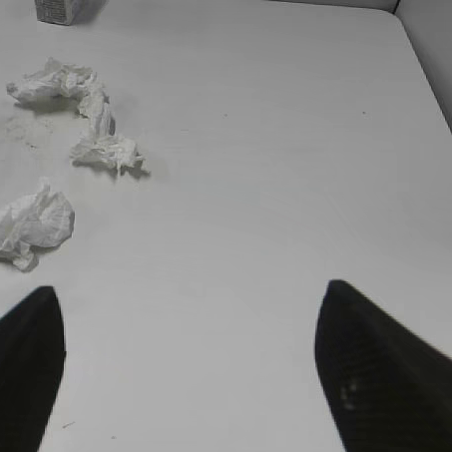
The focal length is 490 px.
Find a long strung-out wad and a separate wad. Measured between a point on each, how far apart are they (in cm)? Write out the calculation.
Long strung-out wad: at (96, 108), depth ~ 45.1 cm
Separate wad: at (24, 225), depth ~ 35.0 cm
Offset in the image plane ~ 11.1 cm
Depth offset = 45.1 - 35.0 = 10.1 cm
Straight-line distance = sqrt(offset in the image plane**2 + depth offset**2) = sqrt(11.1**2 + 10.1**2) = 15.0 cm
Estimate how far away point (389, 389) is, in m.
0.085
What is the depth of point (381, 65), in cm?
55.0
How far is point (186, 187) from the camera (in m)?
0.417
